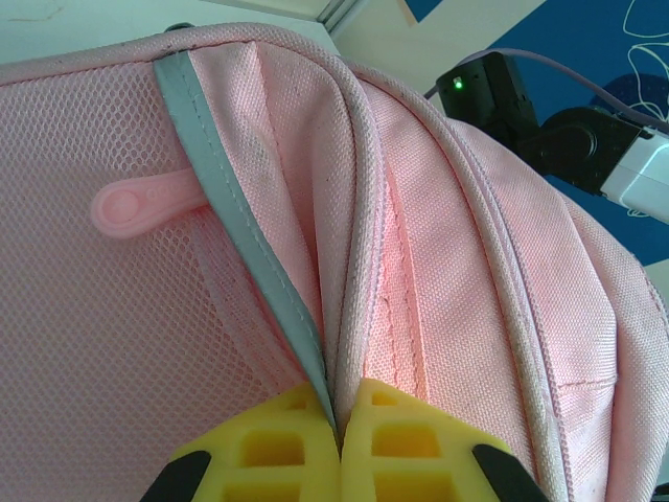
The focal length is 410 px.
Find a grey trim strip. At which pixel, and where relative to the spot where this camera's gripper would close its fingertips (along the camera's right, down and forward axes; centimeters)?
(225, 199), offset (-2.7, -4.7, 0.0)

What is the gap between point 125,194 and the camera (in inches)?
4.03

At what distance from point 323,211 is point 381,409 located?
0.043 m

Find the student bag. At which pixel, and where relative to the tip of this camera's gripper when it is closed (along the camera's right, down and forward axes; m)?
(470, 261), offset (0.036, -0.032, 0.019)

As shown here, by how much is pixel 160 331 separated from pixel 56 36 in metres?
0.431

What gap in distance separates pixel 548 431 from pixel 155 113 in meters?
0.128

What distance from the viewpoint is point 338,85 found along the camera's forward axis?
10.0 centimetres

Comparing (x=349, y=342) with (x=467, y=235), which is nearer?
(x=349, y=342)

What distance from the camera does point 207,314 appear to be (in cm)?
10.2

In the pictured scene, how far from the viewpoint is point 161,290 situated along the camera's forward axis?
0.344ft

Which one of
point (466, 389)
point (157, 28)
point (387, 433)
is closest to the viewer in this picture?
point (387, 433)

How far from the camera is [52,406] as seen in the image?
0.106 metres

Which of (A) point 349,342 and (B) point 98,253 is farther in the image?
(B) point 98,253

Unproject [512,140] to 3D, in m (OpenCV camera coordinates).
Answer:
(0.156, -0.096, 0.359)

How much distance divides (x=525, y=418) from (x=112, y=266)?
113 millimetres

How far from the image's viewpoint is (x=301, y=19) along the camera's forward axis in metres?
0.738

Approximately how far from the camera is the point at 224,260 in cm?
10.0

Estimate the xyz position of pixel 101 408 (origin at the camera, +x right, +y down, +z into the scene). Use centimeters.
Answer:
(-6.0, 4.1, 10.5)

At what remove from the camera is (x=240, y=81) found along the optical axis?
0.103m
